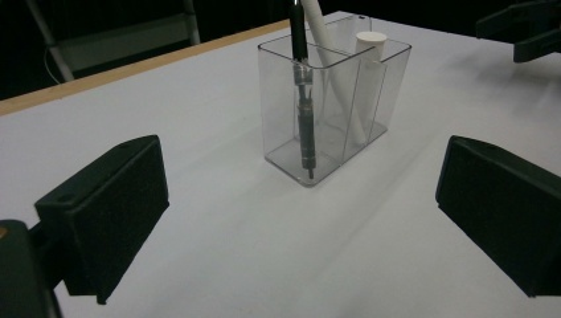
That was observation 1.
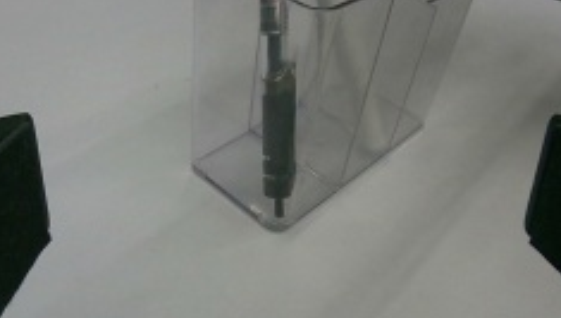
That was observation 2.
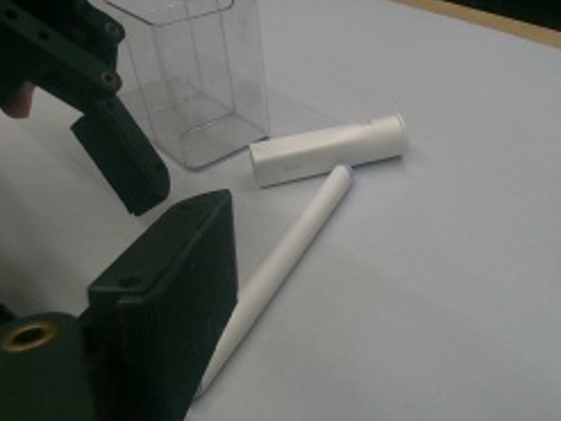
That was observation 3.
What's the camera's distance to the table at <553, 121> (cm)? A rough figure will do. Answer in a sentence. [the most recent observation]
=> The table at <553, 121> sits about 31 cm away.
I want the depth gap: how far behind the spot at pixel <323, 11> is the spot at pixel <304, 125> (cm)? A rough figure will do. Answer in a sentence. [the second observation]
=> That's about 3 cm.
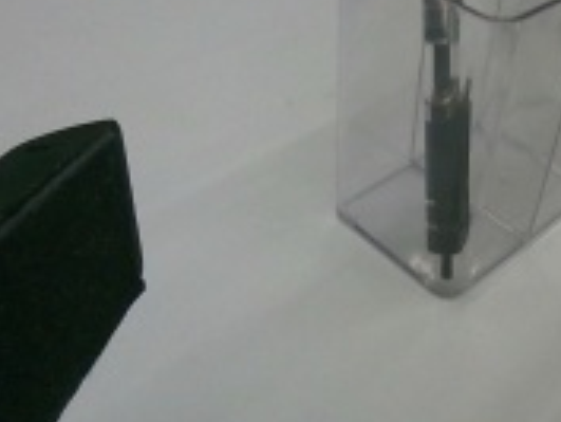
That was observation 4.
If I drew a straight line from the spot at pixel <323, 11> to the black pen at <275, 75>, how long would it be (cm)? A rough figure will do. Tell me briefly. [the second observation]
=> Close to 3 cm.
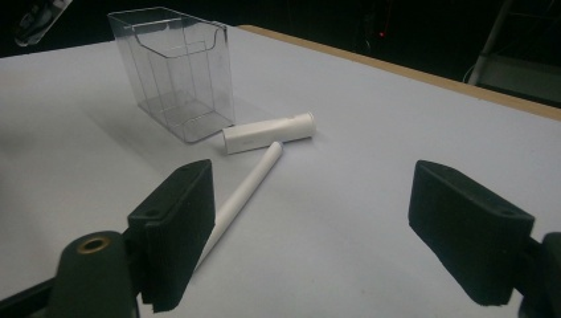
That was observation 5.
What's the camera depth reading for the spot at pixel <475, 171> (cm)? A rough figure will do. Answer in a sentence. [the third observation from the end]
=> It's about 27 cm away.
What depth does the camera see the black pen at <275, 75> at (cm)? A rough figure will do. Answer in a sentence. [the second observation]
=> I'd say 18 cm.
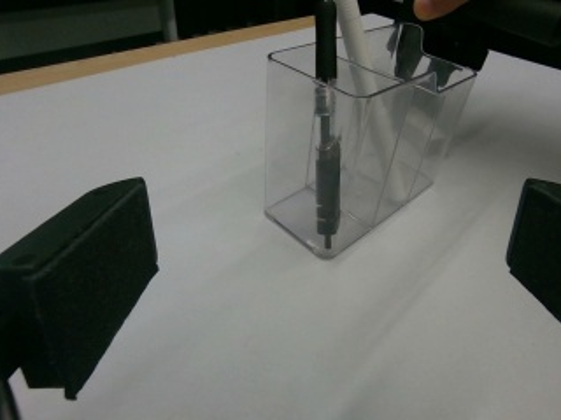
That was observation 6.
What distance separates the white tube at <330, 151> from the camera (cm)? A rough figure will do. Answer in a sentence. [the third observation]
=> The depth is 27 cm.
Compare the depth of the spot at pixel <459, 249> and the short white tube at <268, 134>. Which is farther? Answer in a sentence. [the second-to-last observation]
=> The short white tube at <268, 134> sits farther back.
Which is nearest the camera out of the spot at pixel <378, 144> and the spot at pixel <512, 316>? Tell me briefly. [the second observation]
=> the spot at pixel <512, 316>
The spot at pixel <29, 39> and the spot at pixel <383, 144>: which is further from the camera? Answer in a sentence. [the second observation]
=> The spot at pixel <29, 39> is the more distant one.
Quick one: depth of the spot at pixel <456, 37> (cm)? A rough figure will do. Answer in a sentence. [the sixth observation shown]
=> The depth is 30 cm.
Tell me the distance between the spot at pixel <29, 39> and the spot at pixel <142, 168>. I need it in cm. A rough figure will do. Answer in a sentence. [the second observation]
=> That's roughly 15 cm.
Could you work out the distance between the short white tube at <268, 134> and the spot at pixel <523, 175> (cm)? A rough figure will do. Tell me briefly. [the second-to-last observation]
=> About 23 cm.
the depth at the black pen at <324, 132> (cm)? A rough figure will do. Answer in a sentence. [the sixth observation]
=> It's roughly 17 cm from the lens.
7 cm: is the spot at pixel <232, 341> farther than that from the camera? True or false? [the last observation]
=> true
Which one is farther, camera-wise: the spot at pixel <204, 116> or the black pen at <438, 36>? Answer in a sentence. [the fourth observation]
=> It's the spot at pixel <204, 116>.
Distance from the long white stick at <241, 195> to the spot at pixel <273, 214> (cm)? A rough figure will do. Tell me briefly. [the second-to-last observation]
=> Looks like 3 cm.
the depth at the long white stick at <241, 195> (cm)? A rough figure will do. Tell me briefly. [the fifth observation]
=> About 22 cm from the camera.
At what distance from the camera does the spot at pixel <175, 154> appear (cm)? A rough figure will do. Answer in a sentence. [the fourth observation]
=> It's 28 cm away.
